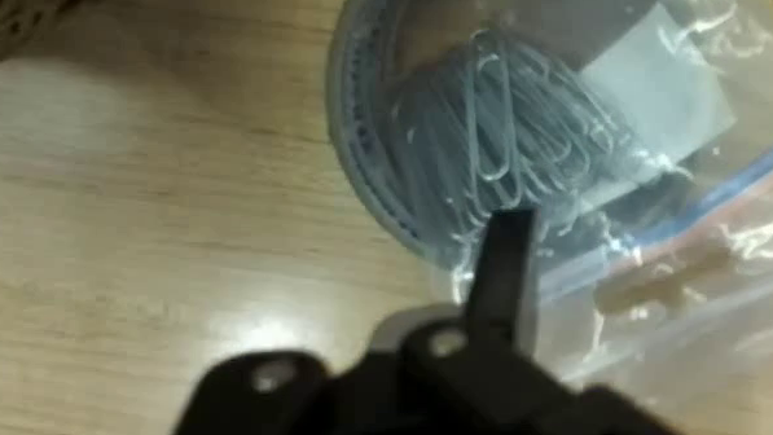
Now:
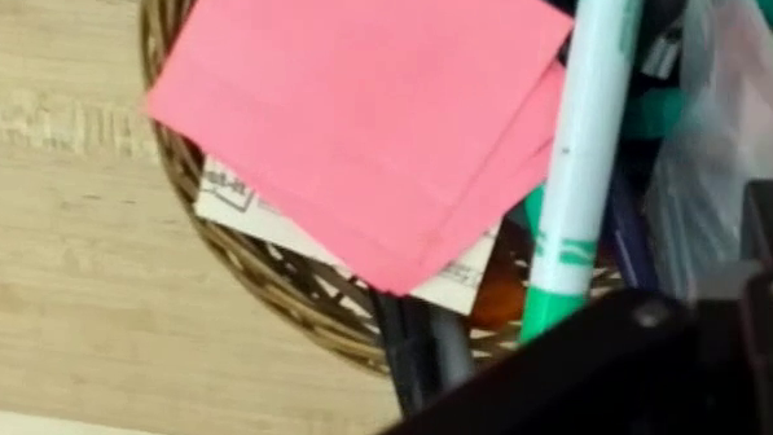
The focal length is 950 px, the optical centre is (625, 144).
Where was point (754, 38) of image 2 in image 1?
out of view
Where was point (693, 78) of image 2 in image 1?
out of view
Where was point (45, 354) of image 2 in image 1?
out of view
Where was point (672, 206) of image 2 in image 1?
out of view
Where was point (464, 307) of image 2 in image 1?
out of view
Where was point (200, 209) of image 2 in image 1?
out of view
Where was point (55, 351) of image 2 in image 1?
out of view
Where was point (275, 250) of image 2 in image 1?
out of view
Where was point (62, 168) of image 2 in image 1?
out of view
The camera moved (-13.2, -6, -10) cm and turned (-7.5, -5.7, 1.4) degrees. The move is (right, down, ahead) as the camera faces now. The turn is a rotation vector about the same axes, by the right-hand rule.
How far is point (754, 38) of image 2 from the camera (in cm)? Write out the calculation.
Match in image 1: out of view, so can't triangulate
Depth ≈ 19.8 cm
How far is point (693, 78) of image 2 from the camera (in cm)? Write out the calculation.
Match in image 1: out of view, so can't triangulate
Depth ≈ 21.1 cm
